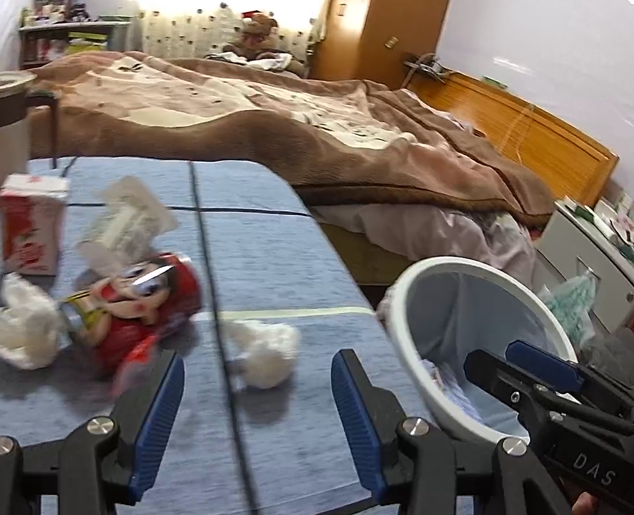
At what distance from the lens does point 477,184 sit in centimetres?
88.7

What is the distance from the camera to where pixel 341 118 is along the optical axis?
124.4 cm

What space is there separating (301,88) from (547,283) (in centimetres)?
149.5

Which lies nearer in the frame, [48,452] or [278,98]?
[48,452]

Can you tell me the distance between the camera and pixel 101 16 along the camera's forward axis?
1.753m

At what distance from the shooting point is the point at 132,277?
0.603 feet

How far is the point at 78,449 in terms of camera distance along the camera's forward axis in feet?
0.186

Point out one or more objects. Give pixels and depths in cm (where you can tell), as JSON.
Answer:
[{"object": "crumpled wrapper", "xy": [126, 221], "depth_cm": 22.6}, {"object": "red cartoon snack bag", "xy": [134, 311], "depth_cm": 17.3}, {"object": "white nightstand", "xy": [593, 256]}, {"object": "red-and-white carton", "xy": [32, 231], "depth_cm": 19.1}, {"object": "brown blanket", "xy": [290, 118]}, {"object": "crumpled white tissue", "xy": [267, 352], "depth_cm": 19.1}]

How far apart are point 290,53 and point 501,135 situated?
1731mm

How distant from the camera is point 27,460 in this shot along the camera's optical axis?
52 millimetres

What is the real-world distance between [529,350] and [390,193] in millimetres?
528

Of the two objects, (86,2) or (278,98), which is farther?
(86,2)

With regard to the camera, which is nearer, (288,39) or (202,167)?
(202,167)

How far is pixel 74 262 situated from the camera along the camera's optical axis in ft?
0.772

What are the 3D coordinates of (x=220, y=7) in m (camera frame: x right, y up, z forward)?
(-0.619, 1.866, 2.067)

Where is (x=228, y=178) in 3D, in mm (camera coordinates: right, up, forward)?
(-110, 102, 431)

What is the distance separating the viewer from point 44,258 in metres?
0.206

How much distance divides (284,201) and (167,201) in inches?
5.62
